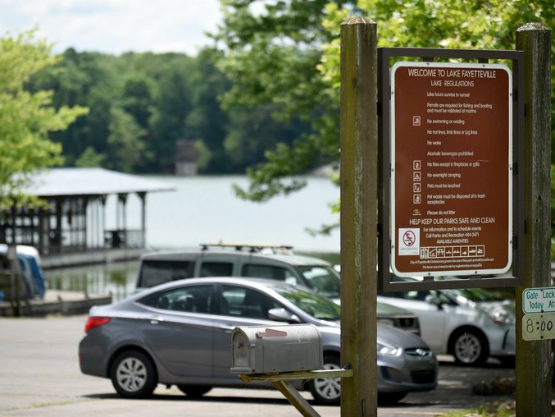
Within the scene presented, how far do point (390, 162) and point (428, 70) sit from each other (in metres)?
0.72

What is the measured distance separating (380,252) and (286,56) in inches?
1102

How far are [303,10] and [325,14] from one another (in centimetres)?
70

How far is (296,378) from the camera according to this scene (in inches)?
297

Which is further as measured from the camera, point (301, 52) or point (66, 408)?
point (301, 52)

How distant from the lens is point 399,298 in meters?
19.4

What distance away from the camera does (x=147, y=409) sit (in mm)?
12626

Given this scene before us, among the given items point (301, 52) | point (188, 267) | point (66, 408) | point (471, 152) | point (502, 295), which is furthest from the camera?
point (301, 52)

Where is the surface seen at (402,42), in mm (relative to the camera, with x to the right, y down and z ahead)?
(1537, -2048, 13822)

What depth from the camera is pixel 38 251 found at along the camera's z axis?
57.8m

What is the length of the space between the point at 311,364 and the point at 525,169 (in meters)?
2.20

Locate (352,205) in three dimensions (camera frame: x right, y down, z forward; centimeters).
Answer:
(50, -2, 757)

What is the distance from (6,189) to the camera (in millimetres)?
38216

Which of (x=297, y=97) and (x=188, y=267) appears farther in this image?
(x=297, y=97)

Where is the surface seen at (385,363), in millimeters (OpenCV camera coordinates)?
(1285, 1835, 13303)

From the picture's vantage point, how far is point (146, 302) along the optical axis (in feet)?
47.8

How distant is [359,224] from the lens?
7.57m

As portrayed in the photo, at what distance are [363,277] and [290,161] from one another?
2868cm

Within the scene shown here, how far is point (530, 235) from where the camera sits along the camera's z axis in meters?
8.30

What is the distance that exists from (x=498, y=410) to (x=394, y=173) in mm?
4516

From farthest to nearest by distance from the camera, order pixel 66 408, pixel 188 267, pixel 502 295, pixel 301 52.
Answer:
pixel 301 52, pixel 502 295, pixel 188 267, pixel 66 408

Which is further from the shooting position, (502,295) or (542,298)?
(502,295)

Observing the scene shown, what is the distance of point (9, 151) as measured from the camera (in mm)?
36004
